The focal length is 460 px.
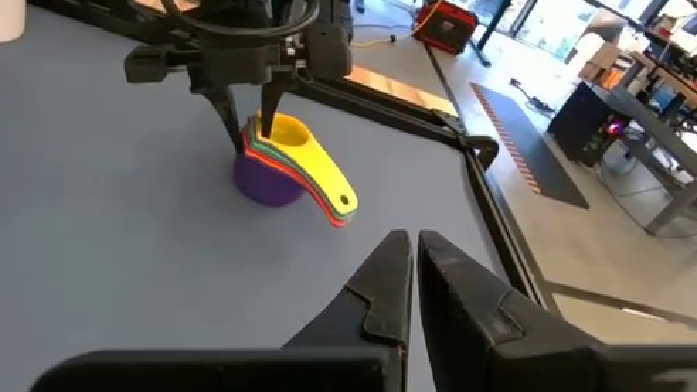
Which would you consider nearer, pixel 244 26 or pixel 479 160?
pixel 244 26

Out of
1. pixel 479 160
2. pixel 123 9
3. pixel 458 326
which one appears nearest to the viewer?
pixel 458 326

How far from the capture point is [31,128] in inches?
16.69

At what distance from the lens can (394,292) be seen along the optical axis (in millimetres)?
75

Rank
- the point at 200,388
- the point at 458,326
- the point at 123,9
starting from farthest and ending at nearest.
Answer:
the point at 123,9 → the point at 458,326 → the point at 200,388

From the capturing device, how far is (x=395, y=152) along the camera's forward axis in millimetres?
650

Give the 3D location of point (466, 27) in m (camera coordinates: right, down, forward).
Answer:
(1.039, -1.474, 3.931)

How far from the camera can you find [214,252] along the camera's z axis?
0.40 metres

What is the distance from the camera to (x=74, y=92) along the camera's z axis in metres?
0.48

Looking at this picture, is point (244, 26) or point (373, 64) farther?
point (373, 64)

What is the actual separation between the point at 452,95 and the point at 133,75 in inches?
125.78

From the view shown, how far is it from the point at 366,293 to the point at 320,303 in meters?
0.34

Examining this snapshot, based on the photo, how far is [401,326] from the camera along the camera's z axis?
65 millimetres

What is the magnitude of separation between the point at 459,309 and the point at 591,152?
12.200ft

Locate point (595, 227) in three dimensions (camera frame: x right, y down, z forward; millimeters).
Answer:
(1482, 188, 2675)

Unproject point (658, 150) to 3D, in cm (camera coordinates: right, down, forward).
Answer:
(236.3, -34.3, 334.4)

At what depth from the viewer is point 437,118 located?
2.484ft

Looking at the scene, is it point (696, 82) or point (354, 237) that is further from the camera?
point (696, 82)

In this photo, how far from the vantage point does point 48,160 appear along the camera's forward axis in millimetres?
404

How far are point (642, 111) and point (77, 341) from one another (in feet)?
12.25

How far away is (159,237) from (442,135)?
46.8cm

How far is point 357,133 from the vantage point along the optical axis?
0.65m
